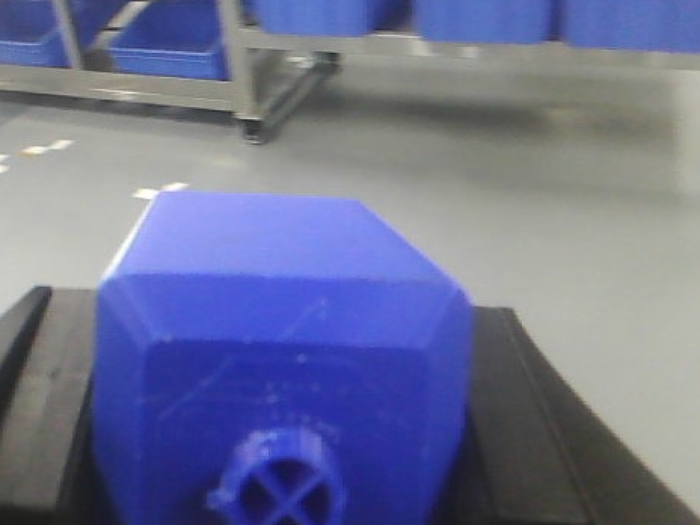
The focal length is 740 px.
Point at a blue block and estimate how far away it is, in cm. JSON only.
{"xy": [281, 344], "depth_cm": 7.8}
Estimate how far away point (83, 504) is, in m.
0.09
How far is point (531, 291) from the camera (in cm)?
164.7
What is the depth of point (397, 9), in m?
2.17
